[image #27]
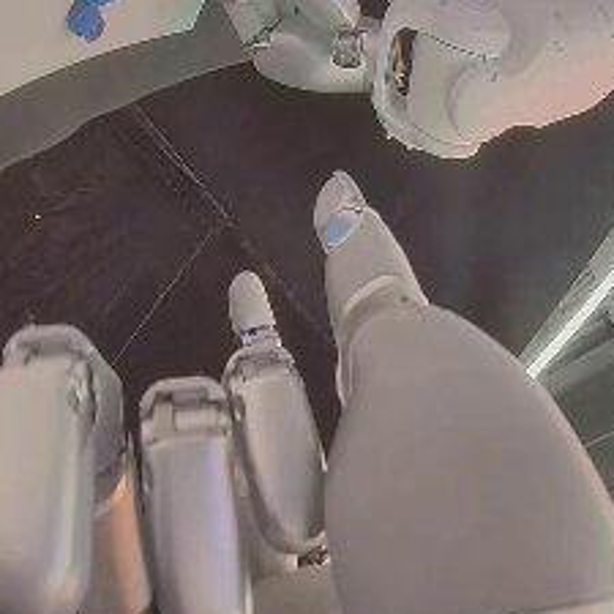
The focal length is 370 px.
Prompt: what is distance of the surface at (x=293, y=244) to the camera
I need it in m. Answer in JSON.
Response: {"answer_m": 1.054}

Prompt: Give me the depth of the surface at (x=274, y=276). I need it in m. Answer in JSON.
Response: {"answer_m": 1.061}

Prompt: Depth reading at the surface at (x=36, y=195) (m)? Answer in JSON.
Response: {"answer_m": 0.656}

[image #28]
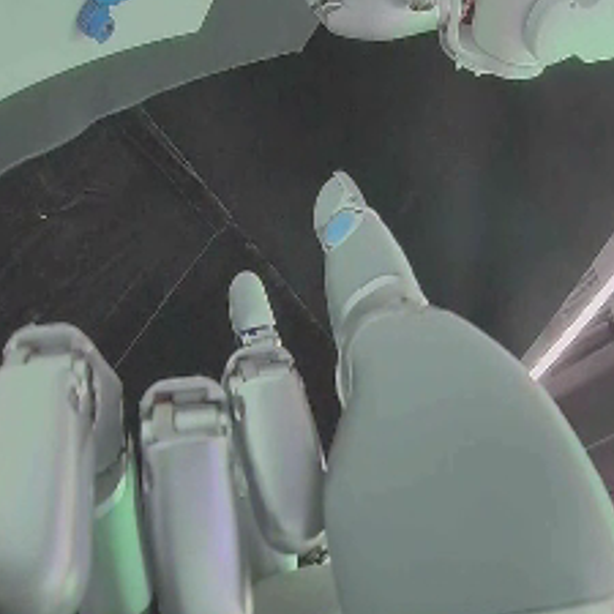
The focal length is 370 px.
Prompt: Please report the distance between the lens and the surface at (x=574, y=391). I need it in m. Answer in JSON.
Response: {"answer_m": 2.288}

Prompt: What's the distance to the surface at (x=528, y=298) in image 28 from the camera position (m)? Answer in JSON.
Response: {"answer_m": 1.172}

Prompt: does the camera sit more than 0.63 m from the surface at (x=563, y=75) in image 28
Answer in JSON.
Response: {"answer": true}

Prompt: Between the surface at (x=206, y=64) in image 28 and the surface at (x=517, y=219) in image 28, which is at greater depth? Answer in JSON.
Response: {"answer": "surface at (x=517, y=219) in image 28"}

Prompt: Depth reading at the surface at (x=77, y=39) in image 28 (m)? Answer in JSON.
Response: {"answer_m": 0.216}

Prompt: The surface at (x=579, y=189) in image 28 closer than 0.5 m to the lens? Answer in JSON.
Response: {"answer": false}

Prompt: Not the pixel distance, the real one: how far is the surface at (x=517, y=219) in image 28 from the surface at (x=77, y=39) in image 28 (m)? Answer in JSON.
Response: {"answer_m": 1.197}

